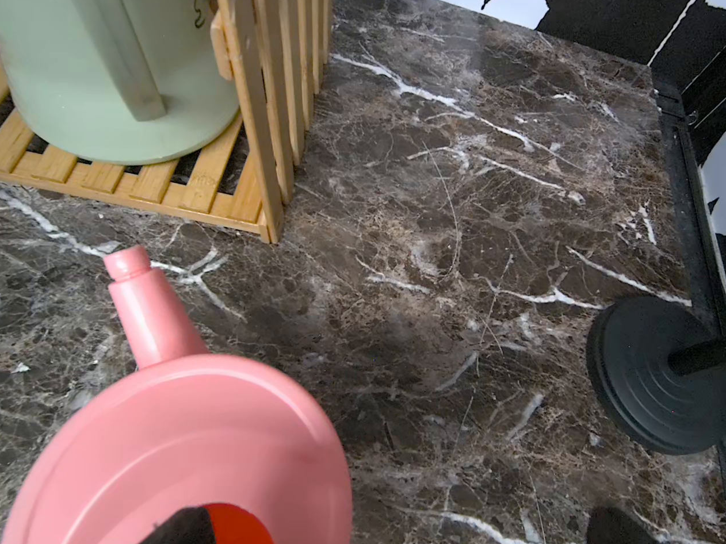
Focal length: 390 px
how far do I still have to push forward to be even with the round black stand located at (673, 411)
Tell me briefly.
=> About 15.1cm along the axis.
Which gripper-frame move puts the fingers right at the sage-green container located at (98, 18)? Answer in a sentence.
=> 14.4cm to the left, 11.9cm up and 15.9cm forward to get there.
how much left or right till im lined up with the round black stand located at (673, 411)
Tell me briefly.
=> Approximately 19.5cm to the right.
